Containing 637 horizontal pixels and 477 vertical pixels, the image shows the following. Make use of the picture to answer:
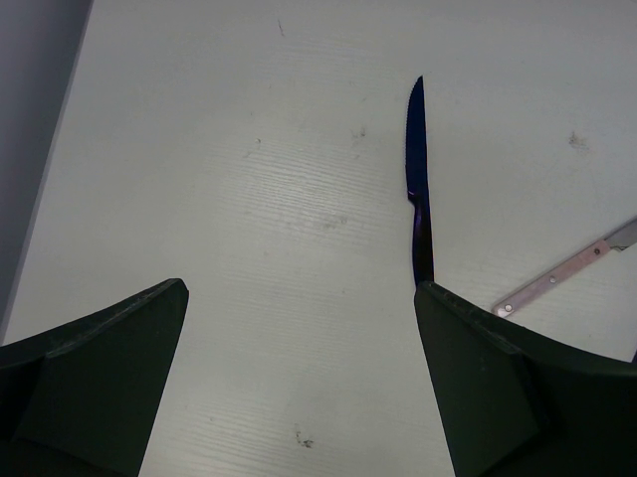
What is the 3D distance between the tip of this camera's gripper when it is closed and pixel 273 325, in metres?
0.197

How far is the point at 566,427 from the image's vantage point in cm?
6.2

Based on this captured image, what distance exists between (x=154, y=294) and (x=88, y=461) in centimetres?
4.9

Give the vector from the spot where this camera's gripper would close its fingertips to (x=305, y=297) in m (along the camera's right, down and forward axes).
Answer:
(-0.002, 0.029, 0.189)

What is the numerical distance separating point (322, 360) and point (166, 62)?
0.316 meters

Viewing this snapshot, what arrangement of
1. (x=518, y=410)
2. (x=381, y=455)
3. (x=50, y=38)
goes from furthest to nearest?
1. (x=50, y=38)
2. (x=381, y=455)
3. (x=518, y=410)

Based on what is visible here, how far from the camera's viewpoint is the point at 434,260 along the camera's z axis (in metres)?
0.337

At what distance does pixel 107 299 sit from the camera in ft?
1.137

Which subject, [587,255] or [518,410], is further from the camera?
[587,255]

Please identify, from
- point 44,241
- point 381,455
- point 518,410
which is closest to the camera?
point 518,410

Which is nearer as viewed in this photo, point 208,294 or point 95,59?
point 208,294

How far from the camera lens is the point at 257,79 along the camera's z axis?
1.201ft

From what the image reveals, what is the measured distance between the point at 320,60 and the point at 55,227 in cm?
29.3

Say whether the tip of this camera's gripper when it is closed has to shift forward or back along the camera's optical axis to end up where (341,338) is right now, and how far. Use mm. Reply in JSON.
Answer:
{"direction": "forward", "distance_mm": 184}

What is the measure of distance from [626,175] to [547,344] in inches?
13.69

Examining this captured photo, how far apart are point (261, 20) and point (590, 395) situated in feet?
1.338

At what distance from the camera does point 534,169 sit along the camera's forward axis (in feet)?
1.125

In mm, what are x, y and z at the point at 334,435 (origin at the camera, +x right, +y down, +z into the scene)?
(17, 160, 324)

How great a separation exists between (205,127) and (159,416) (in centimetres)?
26.2

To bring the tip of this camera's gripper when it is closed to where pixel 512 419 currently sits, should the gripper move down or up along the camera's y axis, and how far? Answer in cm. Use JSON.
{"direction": "down", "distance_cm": 1.9}

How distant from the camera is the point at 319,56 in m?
0.366

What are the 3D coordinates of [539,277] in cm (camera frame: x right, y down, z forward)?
(19.4, 2.8, 33.1)

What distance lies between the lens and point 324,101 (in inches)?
14.18

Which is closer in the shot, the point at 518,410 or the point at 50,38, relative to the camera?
the point at 518,410

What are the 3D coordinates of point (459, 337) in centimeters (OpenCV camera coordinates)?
(4.0, 2.6, 10.7)

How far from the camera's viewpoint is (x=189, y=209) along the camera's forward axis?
1.159 ft

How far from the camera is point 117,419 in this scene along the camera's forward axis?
99mm
